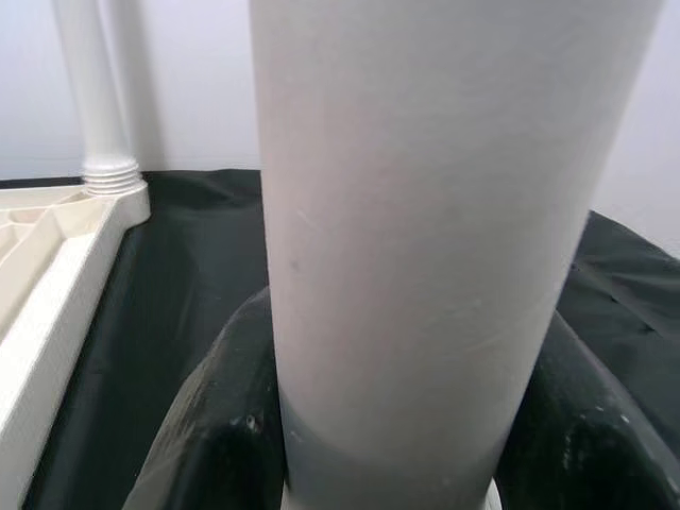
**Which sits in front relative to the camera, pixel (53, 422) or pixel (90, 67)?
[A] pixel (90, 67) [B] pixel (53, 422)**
B

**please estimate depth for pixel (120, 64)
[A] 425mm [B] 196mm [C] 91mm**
A

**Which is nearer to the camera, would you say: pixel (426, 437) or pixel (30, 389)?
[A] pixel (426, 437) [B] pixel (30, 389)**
A

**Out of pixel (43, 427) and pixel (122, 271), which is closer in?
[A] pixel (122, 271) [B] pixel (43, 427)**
B

